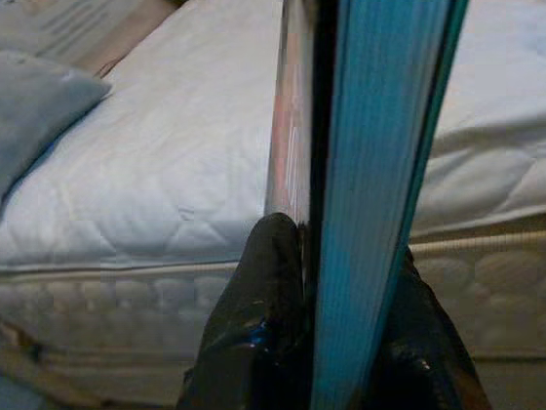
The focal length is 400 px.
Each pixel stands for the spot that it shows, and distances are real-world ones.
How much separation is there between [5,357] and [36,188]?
16.20 inches

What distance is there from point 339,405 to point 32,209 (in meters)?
0.659

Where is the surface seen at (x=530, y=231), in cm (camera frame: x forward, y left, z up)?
(34.4, -23.1, -2.4)

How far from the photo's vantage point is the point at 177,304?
1.790 feet

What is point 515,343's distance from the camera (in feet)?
1.459

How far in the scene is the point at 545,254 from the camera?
352 millimetres

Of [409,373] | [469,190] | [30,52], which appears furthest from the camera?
[30,52]

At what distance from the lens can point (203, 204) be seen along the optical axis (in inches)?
18.16

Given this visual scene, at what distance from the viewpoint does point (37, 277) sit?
2.010ft

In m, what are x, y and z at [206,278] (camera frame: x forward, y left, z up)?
(0.490, 0.082, -0.090)

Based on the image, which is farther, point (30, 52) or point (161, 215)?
point (30, 52)

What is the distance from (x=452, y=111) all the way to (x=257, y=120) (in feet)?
0.799

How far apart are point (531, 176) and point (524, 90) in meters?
0.084

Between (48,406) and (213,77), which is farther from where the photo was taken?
(48,406)

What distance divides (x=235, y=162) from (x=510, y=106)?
0.955ft

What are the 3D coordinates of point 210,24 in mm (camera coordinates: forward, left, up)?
(974, 155, 444)

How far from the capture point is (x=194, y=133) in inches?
22.26

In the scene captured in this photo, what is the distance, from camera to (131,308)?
589mm

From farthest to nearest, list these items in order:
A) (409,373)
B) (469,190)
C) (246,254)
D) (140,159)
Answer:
(140,159) > (469,190) > (246,254) > (409,373)

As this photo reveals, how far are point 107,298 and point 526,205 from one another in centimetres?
54.2

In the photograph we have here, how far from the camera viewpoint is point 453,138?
0.350 m

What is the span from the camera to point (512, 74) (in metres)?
0.374

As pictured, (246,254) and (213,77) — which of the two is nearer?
(246,254)
